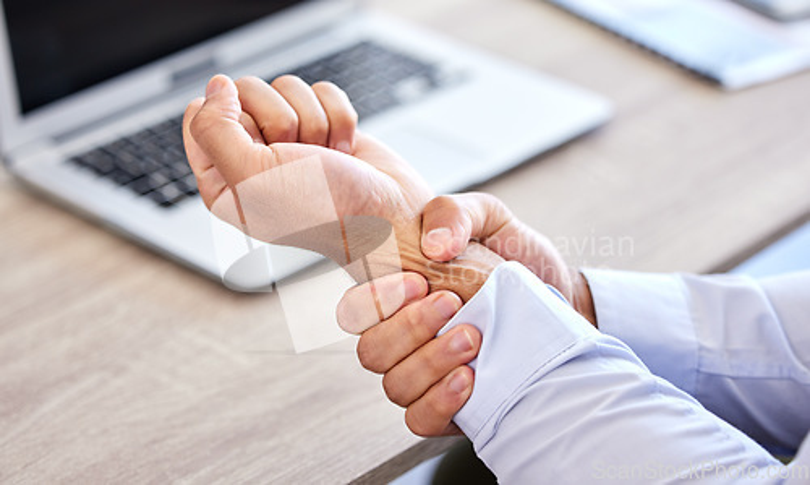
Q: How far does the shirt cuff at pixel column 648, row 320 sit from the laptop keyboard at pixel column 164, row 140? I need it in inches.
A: 14.1 inches.
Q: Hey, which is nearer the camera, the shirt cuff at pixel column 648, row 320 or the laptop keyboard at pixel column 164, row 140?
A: The shirt cuff.
